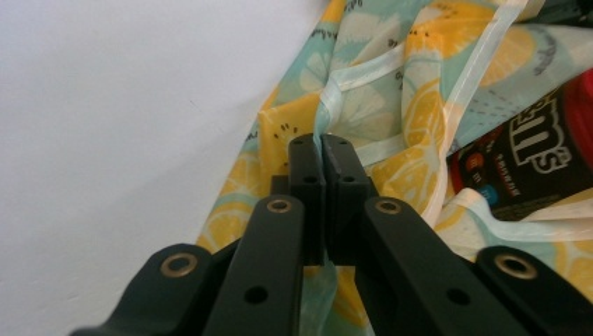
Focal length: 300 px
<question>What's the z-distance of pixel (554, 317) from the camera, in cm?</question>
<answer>4.9 cm</answer>
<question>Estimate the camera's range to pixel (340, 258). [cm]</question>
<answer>8.8 cm</answer>
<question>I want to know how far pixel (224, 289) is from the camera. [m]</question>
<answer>0.053 m</answer>
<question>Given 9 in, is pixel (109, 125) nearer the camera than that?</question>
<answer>yep</answer>
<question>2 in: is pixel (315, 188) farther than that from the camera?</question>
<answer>yep</answer>
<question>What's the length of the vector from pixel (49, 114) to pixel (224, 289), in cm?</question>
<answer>10.3 cm</answer>
